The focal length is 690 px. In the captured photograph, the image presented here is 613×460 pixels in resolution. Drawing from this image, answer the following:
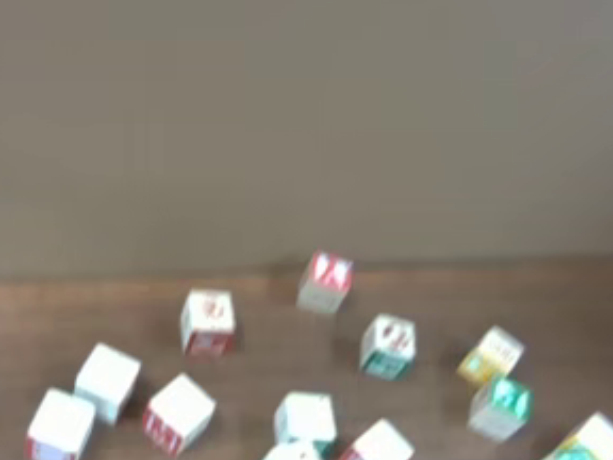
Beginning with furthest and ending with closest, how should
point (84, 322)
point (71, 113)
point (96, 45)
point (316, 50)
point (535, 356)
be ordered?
point (535, 356), point (84, 322), point (316, 50), point (71, 113), point (96, 45)

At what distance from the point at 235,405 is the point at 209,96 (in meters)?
0.20

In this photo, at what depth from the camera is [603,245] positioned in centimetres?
70.4

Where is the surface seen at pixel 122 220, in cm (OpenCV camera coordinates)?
(-12.3, -0.6, 45.3)

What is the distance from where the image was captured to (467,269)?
0.63 m

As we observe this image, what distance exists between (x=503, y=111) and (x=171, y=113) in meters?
0.23

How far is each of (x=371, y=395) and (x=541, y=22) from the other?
0.879 feet

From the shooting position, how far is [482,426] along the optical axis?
504 millimetres

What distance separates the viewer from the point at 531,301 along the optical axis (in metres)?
0.63

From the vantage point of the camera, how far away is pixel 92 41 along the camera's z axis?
1.144ft

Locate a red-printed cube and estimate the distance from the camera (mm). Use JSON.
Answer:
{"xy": [373, 458], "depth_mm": 425}

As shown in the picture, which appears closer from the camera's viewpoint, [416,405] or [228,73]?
[228,73]

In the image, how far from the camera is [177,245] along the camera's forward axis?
49.2cm

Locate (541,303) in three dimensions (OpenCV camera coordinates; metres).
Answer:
(0.208, 0.067, 0.632)

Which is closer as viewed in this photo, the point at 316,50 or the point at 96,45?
the point at 96,45

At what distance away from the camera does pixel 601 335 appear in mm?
629

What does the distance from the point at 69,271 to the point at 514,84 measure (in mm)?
328

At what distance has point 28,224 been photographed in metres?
0.43
